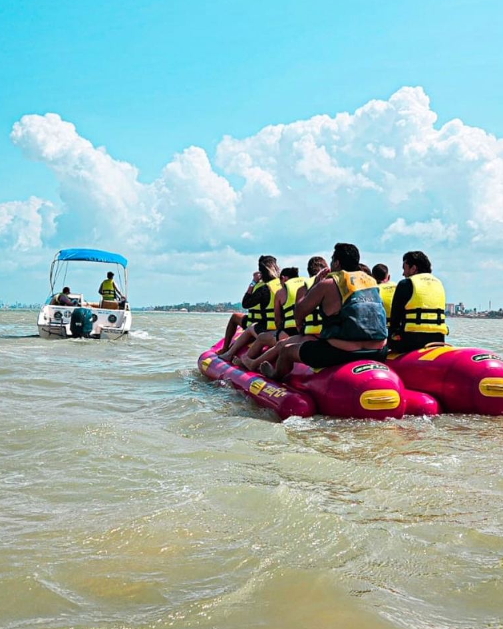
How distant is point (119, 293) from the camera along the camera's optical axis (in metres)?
19.3

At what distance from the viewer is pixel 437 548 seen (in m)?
2.81

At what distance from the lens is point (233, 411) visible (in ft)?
22.7

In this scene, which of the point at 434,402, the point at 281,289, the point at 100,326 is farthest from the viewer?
the point at 100,326

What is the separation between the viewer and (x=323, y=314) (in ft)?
22.0

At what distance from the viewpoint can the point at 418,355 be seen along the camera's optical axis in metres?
6.95

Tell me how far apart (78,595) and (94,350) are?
13.3 m

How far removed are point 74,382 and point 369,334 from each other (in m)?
4.51

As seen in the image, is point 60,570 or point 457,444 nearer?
point 60,570

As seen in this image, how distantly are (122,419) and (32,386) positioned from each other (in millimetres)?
2791

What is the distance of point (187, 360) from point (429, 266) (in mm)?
8003

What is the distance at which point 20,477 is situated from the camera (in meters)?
4.03

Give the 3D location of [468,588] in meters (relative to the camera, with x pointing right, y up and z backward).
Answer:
(0.79, -1.01, -2.42)

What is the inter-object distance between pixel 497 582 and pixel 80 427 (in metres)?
3.82

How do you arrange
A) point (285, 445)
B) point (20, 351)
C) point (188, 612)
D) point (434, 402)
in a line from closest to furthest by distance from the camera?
1. point (188, 612)
2. point (285, 445)
3. point (434, 402)
4. point (20, 351)

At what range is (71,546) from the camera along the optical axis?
9.32ft

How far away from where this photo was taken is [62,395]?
25.5 ft

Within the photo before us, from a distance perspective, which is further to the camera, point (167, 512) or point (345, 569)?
point (167, 512)

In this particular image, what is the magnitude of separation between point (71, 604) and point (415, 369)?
517 centimetres

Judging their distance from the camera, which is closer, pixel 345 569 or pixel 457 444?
pixel 345 569

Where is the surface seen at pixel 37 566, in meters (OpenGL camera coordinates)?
(-0.85, -1.00, -2.62)

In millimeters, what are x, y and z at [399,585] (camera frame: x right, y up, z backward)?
(547, -1002, -2435)

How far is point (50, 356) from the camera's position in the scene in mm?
13384
